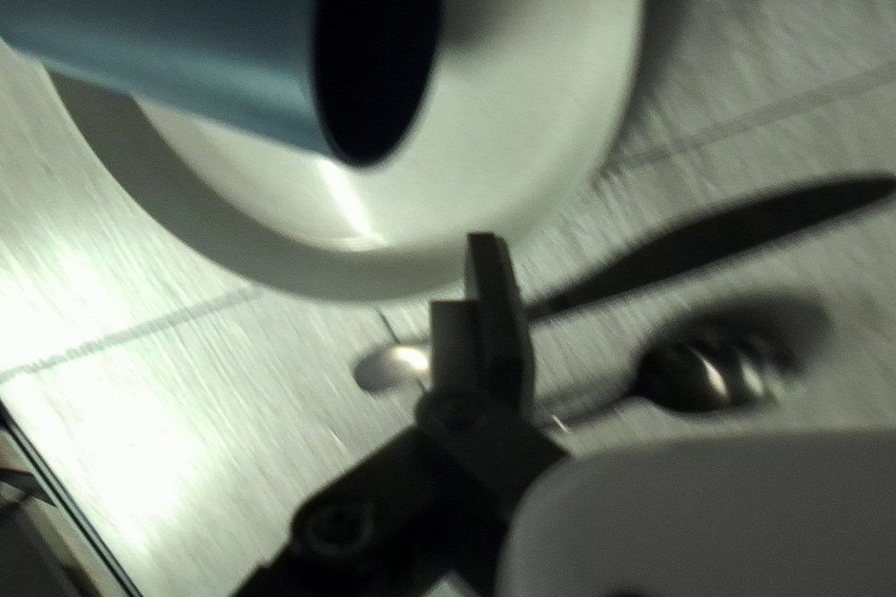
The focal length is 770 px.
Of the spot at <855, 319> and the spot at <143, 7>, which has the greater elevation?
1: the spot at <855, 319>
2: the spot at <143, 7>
2: the spot at <143, 7>

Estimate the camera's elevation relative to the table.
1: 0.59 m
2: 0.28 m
2: 0.28 m

